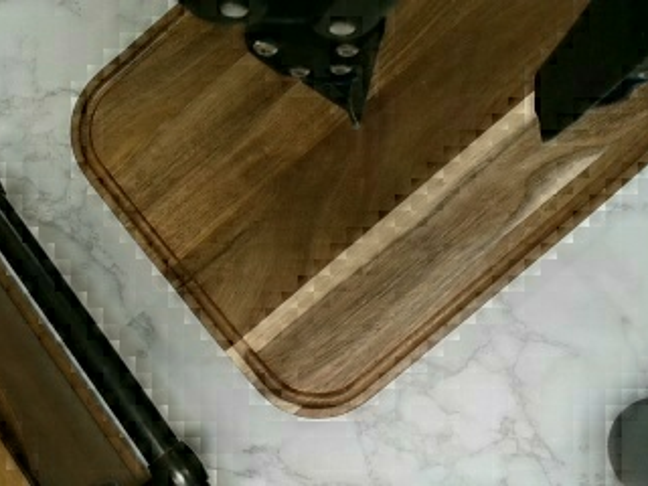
**Question:** Tell me how far into the scene pixel (11, 288) sits, measured from the camera. A rough figure will do.
**Answer:** 46 cm

**Question:** Pixel (248, 418) is how far from the camera? A rough figure will do.
**Answer:** 45 cm

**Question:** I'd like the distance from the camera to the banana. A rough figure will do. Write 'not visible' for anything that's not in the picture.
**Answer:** not visible

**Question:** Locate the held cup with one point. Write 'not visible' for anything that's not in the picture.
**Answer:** not visible

**Question:** At which pixel can you see a handle, and how far away, in cm? Write 'not visible' for anything that's not in the picture.
**Answer:** (59, 304), 38 cm

